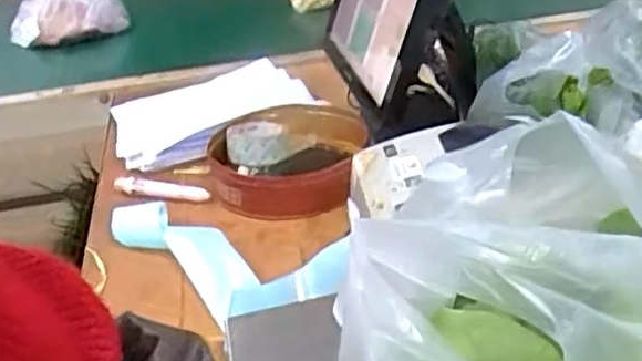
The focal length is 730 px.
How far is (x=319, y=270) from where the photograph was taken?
862 millimetres

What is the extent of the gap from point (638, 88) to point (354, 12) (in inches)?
16.56

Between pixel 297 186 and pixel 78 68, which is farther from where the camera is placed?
pixel 78 68

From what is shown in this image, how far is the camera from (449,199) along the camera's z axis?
0.408 meters

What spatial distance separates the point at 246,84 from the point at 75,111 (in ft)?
1.183

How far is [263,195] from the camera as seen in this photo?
3.375ft

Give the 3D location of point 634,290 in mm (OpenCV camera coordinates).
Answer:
(162, 57, 366)

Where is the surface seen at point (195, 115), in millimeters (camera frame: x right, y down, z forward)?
(-237, -123, 1403)

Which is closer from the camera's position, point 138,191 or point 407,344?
point 407,344

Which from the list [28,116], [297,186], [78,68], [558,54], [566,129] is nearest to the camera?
[566,129]

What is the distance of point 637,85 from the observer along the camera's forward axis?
88.4 centimetres

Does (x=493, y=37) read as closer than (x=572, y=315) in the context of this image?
No

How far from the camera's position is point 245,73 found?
1366 mm

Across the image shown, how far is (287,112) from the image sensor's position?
1.227 metres

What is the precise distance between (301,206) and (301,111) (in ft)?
0.839

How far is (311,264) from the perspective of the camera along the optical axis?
87.1 cm

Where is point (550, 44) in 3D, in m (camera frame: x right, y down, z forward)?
(0.278, -0.164, 0.860)

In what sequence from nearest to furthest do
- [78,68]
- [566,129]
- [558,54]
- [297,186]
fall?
[566,129], [558,54], [297,186], [78,68]

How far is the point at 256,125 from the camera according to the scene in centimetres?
113.1

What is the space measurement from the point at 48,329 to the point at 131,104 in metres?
1.156

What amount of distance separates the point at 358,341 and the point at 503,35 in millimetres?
808

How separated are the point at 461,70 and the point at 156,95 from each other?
0.621 metres

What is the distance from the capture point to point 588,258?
1.178ft
